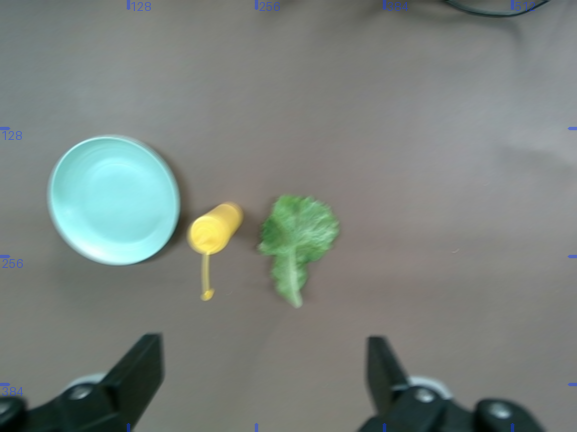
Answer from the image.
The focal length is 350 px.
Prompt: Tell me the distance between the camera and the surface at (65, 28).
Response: approximately 513 mm

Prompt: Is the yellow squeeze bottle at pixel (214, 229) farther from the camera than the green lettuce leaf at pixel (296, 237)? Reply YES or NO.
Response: NO

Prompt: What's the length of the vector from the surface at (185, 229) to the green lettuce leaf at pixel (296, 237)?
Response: approximately 181 mm

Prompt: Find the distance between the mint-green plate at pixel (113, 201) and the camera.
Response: approximately 554 mm

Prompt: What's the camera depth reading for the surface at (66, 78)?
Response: approximately 525 mm

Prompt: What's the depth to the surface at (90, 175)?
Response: approximately 547 mm

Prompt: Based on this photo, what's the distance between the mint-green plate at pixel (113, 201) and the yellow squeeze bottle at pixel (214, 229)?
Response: approximately 244 mm

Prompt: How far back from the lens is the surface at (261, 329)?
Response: approximately 596 mm

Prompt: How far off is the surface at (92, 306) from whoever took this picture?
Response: approximately 591 mm

